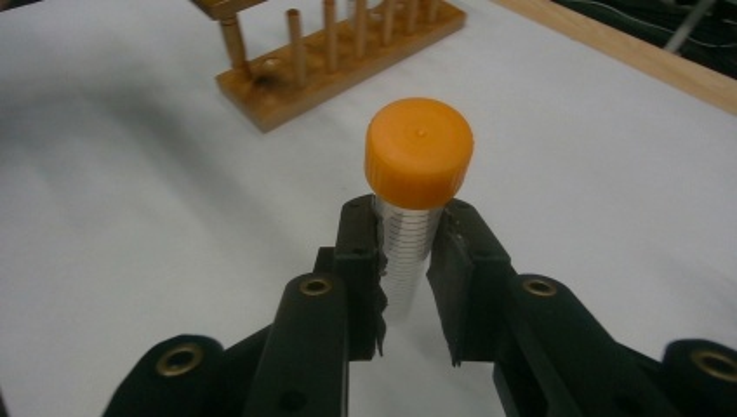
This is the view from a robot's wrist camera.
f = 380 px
A string stretched from the spot at pixel x=503, y=96 to the orange-capped tube near x=418, y=172 would measure 11.8 inches.
The distance between the camera and the orange-capped tube near x=418, y=172 comes out to 2.2 inches.
The scene depth at the spot at pixel x=503, y=96 is 12.6 inches.
The camera sees the spot at pixel x=612, y=261 at a depth of 9.2 inches.
The real-world distance between the spot at pixel x=165, y=278 and the spot at pixel x=251, y=143 is approximately 4.5 inches.
Between the spot at pixel x=141, y=271 and the spot at pixel x=360, y=388, the distance is 5.6 inches.
